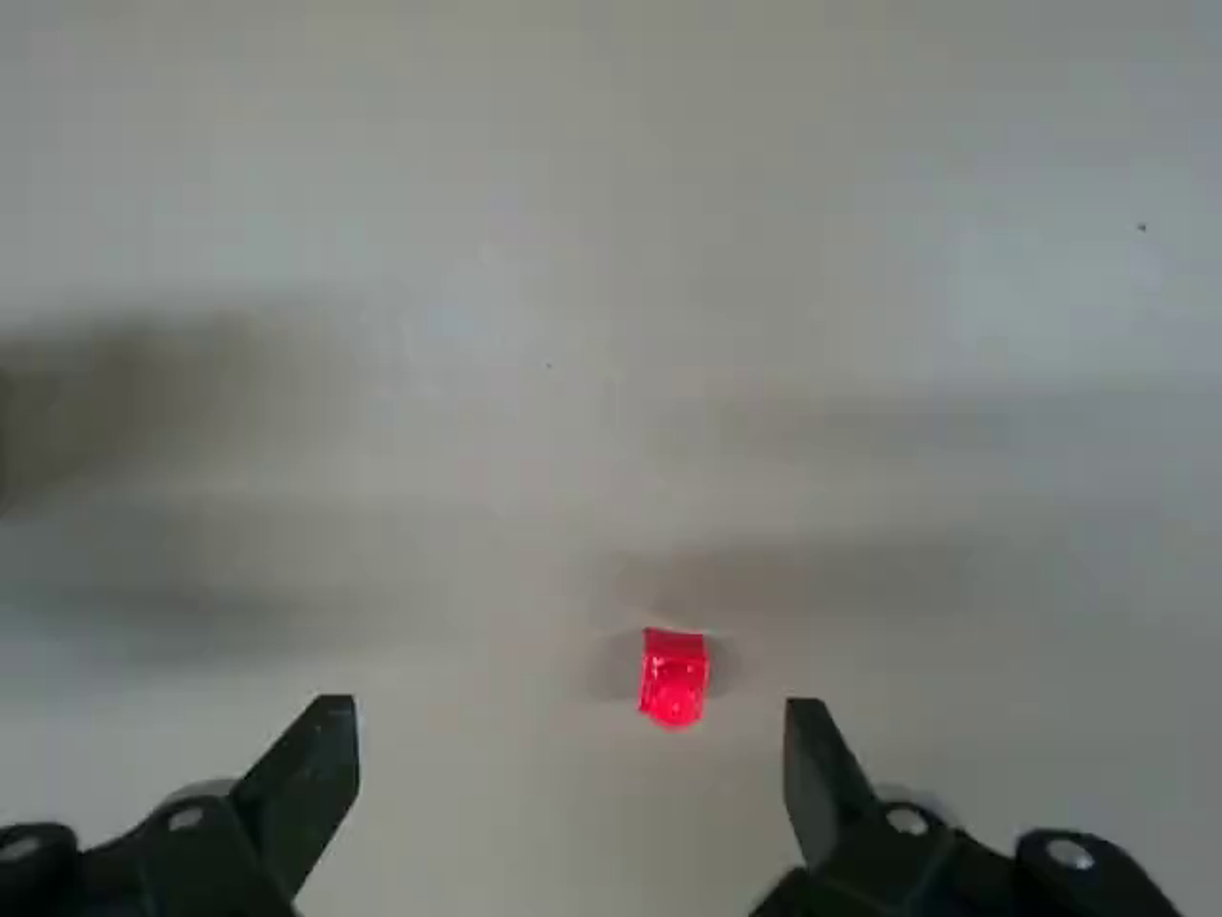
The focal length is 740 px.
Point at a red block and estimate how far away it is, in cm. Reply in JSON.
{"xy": [676, 658], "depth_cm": 36.1}
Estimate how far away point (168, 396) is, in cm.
38.1
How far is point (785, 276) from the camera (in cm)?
36.2
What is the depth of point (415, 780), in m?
0.403
